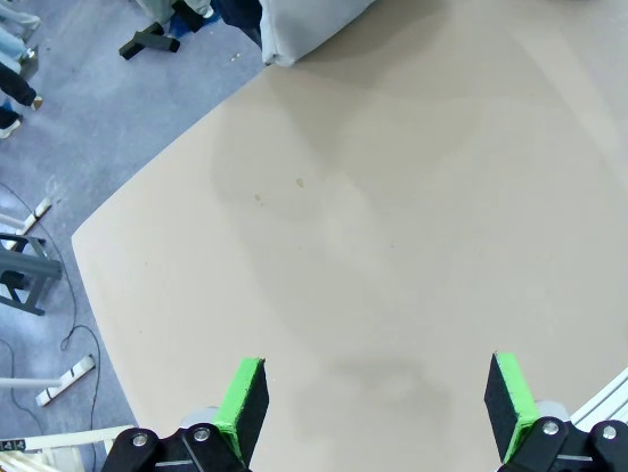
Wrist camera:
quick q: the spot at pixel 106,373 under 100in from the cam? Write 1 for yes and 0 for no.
1
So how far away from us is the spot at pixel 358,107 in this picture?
501mm
